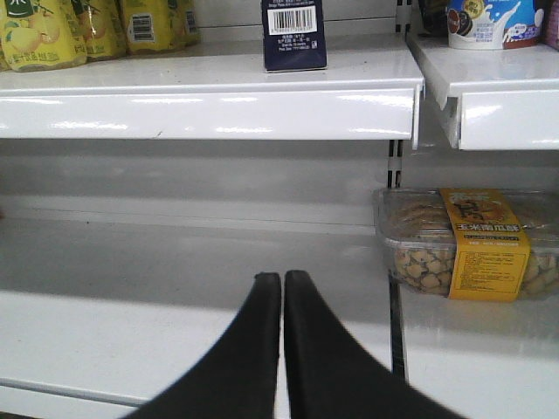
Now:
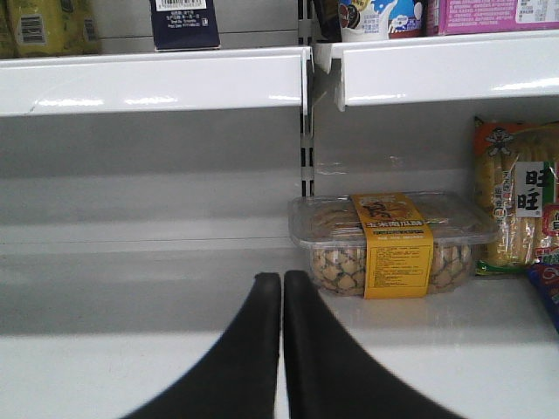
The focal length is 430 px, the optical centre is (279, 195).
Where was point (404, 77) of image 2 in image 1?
[527, 123]
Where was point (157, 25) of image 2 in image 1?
[269, 48]
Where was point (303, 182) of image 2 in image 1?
[389, 172]
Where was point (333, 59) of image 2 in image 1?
[449, 98]
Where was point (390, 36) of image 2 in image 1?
[505, 46]
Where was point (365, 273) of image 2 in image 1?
[451, 275]
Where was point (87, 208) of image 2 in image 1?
[182, 186]
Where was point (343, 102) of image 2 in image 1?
[457, 142]
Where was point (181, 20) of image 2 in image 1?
[291, 43]
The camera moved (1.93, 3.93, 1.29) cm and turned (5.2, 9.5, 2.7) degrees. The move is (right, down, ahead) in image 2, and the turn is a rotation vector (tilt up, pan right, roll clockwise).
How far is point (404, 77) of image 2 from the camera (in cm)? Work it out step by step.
In image 1: (527, 123)
Lens distortion: small
Without the rotation = (527, 123) rotated by (-5.2, -9.5, -2.7) degrees = (435, 158)
Shift in y = 158 - 77 = 81 px
Pixels from centre = 158 - 195 = -37 px
Depth = (focal length * move down - pixels from centre * move ahead) / shift = (430 * 3.93 - (-37) * 1.29) / 81 = (1689.9 - (-47.73)) / 81 = 1737.63 / 81 = 21.5 cm
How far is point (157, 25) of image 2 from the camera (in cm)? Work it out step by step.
In image 1: (269, 48)
Lens distortion: small
Without the rotation = (269, 48) rotated by (-5.2, -9.5, -2.7) degrees = (192, 90)
Shift in y = 90 - 25 = 65 px
Pixels from centre = 90 - 195 = -105 px
Depth = (focal length * move down - pixels from centre * move ahead) / shift = (430 * 3.93 - (-105) * 1.29) / 65 = (1689.9 - (-135.45)) / 65 = 1825.35 / 65 = 28.1 cm
